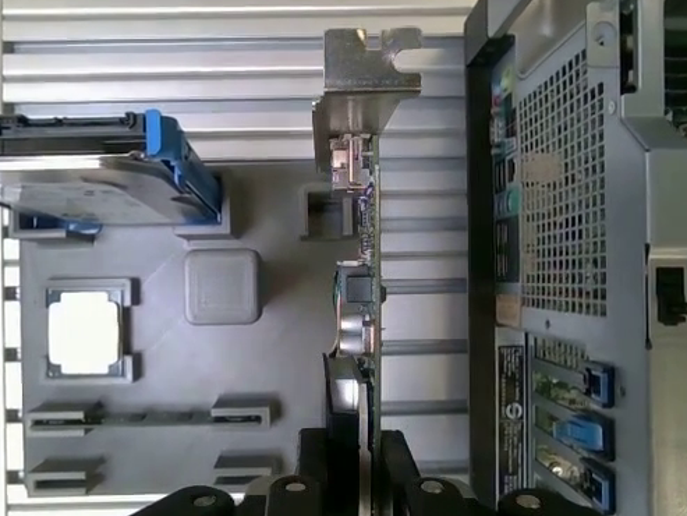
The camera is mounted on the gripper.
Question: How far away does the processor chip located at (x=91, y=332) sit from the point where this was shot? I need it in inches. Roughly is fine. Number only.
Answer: 13

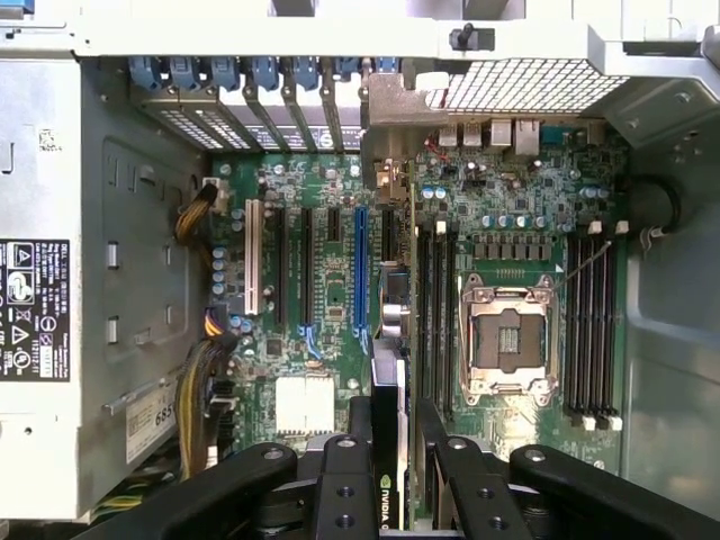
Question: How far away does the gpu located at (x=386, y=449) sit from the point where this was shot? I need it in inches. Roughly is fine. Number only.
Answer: 6

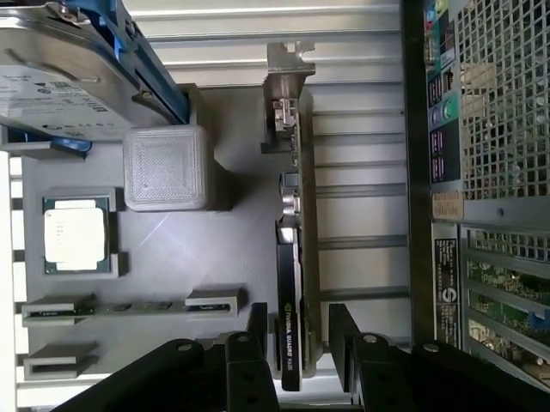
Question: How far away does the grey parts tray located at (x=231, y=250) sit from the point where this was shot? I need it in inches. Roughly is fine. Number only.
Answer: 10

